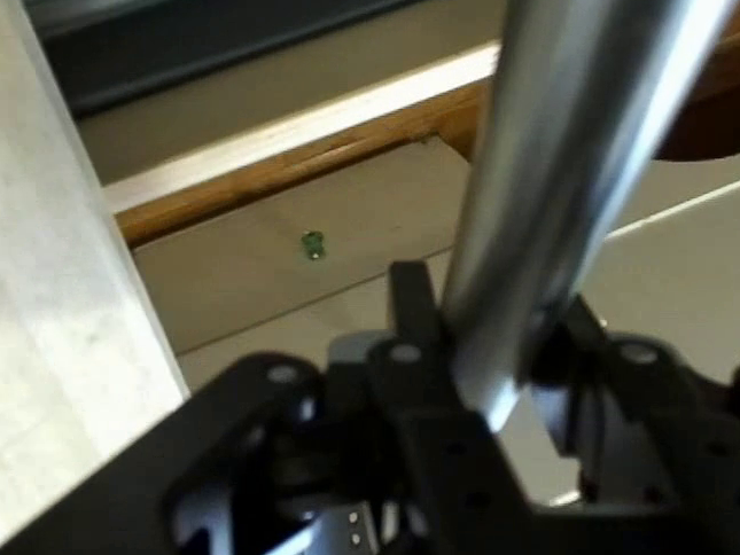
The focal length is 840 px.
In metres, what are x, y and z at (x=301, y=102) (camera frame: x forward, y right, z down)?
(0.281, -0.024, -0.059)

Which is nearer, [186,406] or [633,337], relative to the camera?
[186,406]

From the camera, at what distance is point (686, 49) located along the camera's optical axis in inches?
3.49

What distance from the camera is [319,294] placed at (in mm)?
975

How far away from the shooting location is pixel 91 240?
0.164 metres

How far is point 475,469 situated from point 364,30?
9.81 inches

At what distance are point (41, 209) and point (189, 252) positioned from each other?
0.913 metres

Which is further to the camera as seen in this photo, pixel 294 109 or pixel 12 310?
pixel 294 109

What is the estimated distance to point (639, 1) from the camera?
8.3 centimetres

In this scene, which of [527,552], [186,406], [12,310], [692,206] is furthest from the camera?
[692,206]

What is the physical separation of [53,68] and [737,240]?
0.840 metres

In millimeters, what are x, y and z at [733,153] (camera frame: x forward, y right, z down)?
(1099, 462, -160)

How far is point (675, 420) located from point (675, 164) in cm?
104.0

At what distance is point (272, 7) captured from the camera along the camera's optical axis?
12.52 inches

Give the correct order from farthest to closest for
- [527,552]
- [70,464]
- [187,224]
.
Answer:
[187,224] > [70,464] > [527,552]

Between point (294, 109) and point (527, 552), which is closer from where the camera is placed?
point (527, 552)

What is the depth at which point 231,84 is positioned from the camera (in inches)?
11.68

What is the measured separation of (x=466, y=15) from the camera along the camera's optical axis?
1.037 feet

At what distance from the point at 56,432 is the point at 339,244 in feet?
2.752

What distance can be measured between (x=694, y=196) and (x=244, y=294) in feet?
1.787

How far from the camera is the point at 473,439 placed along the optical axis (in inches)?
3.98

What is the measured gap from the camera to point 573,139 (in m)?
0.100

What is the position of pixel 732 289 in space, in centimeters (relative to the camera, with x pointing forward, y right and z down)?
(91.0, 37.7, 1.1)
